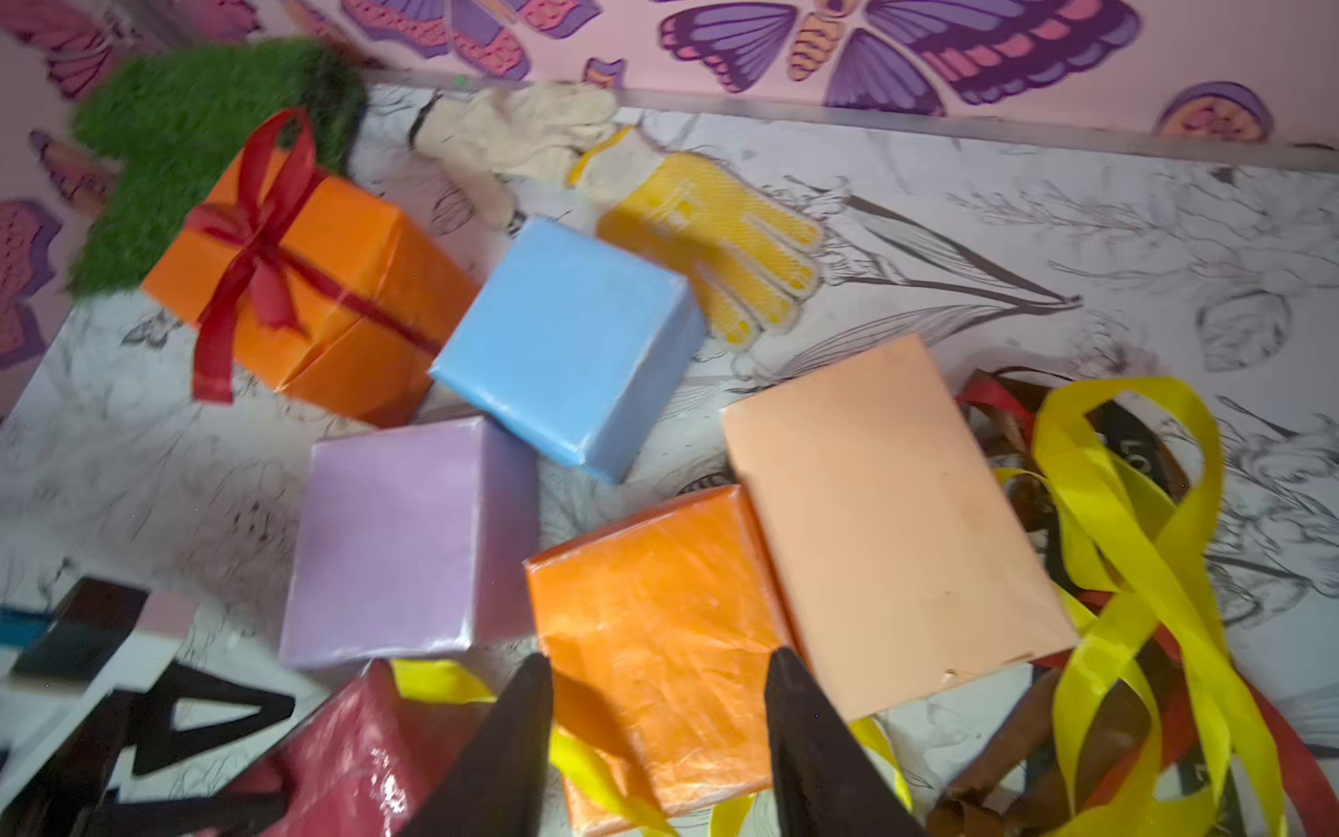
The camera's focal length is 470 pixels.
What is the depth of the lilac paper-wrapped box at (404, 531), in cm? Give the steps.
True span: about 13.1 cm
Edges: (394, 430), (418, 655)
Span in the image = sqrt((418 - 394)^2 + (655 - 430)^2) = 226 px
Distance = focal length * true span / span in the image = 470 * 13.1 / 226 = 27.2 cm
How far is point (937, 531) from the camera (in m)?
0.249
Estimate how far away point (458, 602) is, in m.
0.272
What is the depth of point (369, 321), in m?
0.327
